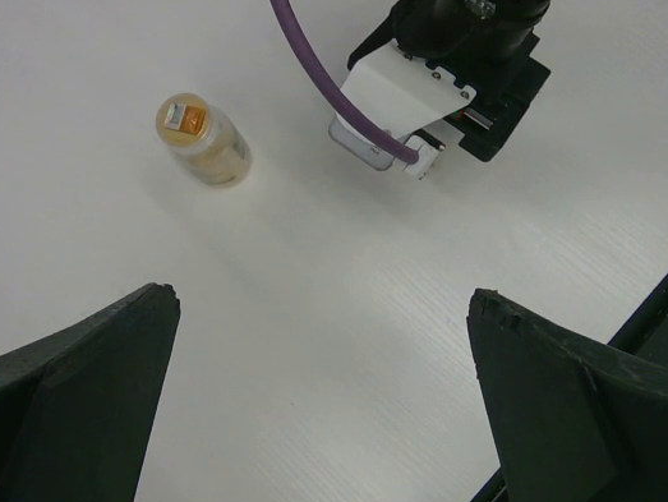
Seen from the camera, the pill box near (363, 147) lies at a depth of 10.7 in.
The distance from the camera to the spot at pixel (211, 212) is 16.6 in.
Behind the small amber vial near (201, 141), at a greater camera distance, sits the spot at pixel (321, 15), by 3.9 in.
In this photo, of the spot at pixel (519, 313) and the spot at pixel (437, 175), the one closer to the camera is the spot at pixel (519, 313).
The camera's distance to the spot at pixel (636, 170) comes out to 15.7 in.
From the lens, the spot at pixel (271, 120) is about 16.8 in away.
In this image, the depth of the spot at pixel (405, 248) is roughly 16.0 in.
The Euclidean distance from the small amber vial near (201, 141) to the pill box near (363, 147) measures 4.9 in.
